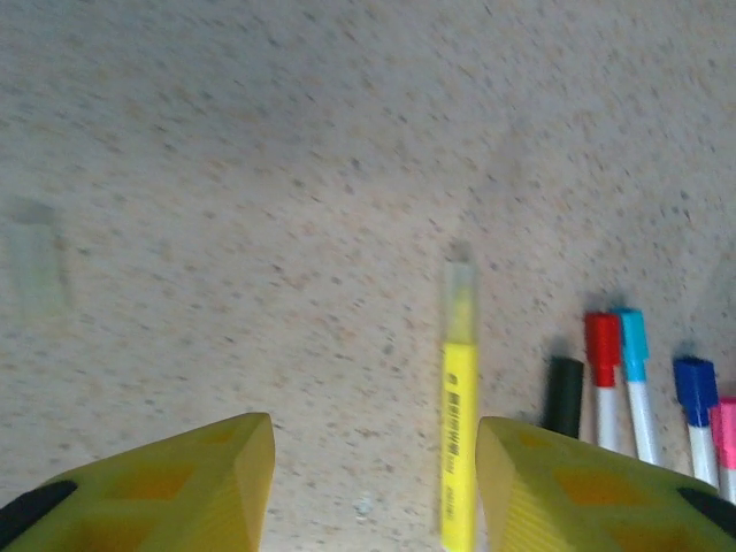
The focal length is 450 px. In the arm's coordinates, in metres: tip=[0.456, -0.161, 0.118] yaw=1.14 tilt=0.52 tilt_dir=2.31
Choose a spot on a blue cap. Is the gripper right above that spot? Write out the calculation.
Blue cap: at (696, 390)
Spot straight below the gripper: (324, 354)
Error right in the image ≈ 0.181 m
Error up in the image ≈ -0.022 m
Image right, in the arm's axes = (cos(yaw), sin(yaw)) = (cos(1.14), sin(1.14)) = (0.418, 0.909)
Image up, in the arm's axes = (-sin(yaw), cos(yaw)) = (-0.909, 0.418)
Move = error right × image right + error up × image up = 0.181 × (0.418, 0.909) + (-0.022) × (-0.909, 0.418) = (0.096, 0.155) m
New position = tip + move = (0.456, -0.161) + (0.096, 0.155) = (0.552, -0.006) m
Length of the move = √(0.096² + 0.155²) = 0.182 m
Lined up (within 0.02 m)? 0.182 ≥ 0.02, so no
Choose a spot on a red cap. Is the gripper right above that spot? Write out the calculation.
Red cap: at (602, 324)
Spot straight below the gripper: (324, 354)
Error right in the image ≈ 0.128 m
Error up in the image ≈ 0.011 m
Image right, in the arm's axes = (cos(yaw), sin(yaw)) = (cos(1.14), sin(1.14)) = (0.418, 0.909)
Image up, in the arm's axes = (-sin(yaw), cos(yaw)) = (-0.909, 0.418)
Move = error right × image right + error up × image up = 0.128 × (0.418, 0.909) + 0.011 × (-0.909, 0.418) = (0.044, 0.121) m
New position = tip + move = (0.456, -0.161) + (0.044, 0.121) = (0.500, -0.040) m
Length of the move = √(0.044² + 0.121²) = 0.129 m
Lined up (within 0.02 m)? 0.129 ≥ 0.02, so no
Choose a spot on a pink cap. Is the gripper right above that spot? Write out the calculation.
Pink cap: at (725, 413)
Spot straight below the gripper: (324, 354)
Error right in the image ≈ 0.201 m
Error up in the image ≈ -0.035 m
Image right, in the arm's axes = (cos(yaw), sin(yaw)) = (cos(1.14), sin(1.14)) = (0.418, 0.909)
Image up, in the arm's axes = (-sin(yaw), cos(yaw)) = (-0.909, 0.418)
Move = error right × image right + error up × image up = 0.201 × (0.418, 0.909) + (-0.035) × (-0.909, 0.418) = (0.116, 0.168) m
New position = tip + move = (0.456, -0.161) + (0.116, 0.168) = (0.572, 0.007) m
Length of the move = √(0.116² + 0.168²) = 0.204 m
Lined up (within 0.02 m)? 0.204 ≥ 0.02, so no
